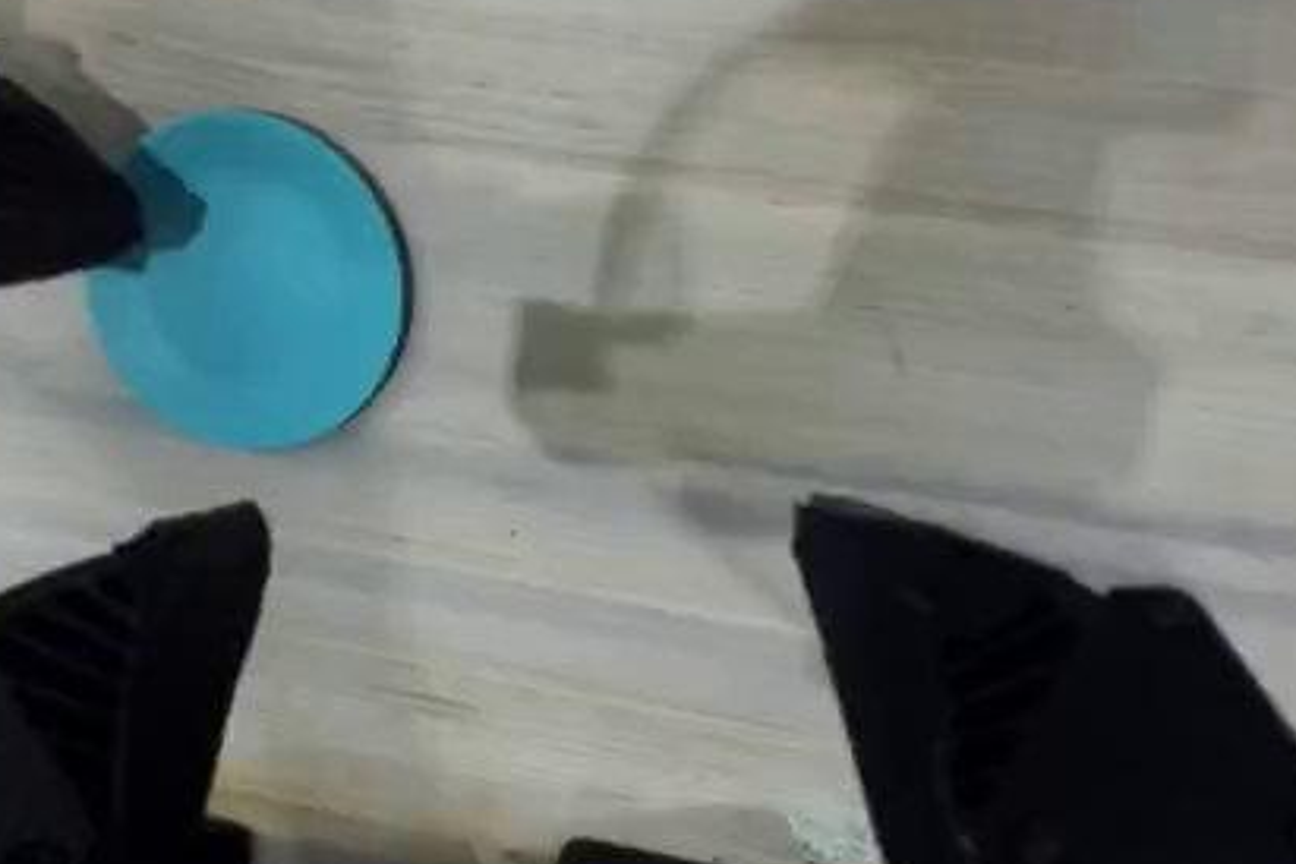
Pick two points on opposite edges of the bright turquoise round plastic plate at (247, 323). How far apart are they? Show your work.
Real size ~ 11.4 cm
Edge pixels: (206, 439), (304, 126)
Apparent size = sqrt((304 - 206)**2 + (439 - 126)**2) = 328 px
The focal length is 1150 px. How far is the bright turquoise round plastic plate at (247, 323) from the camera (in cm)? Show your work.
Depth = focal length * real size / apparent size = 1150 * 11.4 / 328 = 40.0 cm
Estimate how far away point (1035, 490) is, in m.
0.37
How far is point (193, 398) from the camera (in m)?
0.41
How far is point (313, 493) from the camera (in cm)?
41.6
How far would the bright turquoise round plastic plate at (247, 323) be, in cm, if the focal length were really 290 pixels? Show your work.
Depth = focal length * real size / apparent size = 290 * 11.4 / 328 = 10.1 cm
